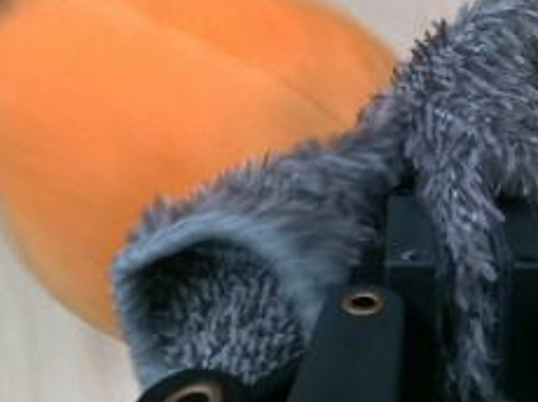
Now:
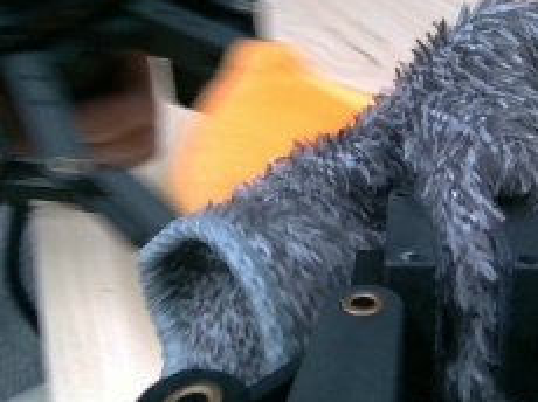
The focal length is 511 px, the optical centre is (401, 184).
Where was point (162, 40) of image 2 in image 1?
moved
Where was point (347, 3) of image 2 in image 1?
out of view
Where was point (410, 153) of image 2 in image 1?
moved
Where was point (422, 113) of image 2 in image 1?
moved
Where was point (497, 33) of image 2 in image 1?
moved
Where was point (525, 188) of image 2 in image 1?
moved
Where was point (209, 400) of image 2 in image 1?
on the gripper
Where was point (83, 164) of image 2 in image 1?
moved
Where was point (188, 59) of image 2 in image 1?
moved
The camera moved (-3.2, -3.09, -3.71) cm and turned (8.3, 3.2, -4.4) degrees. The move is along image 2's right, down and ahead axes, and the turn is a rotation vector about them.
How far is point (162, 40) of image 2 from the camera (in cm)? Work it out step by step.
Match in image 1: it moved, so can't triangulate
Depth by eye ≈ 18.0 cm
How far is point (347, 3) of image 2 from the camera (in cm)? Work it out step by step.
Match in image 1: out of view, so can't triangulate
Depth by eye ≈ 51.4 cm
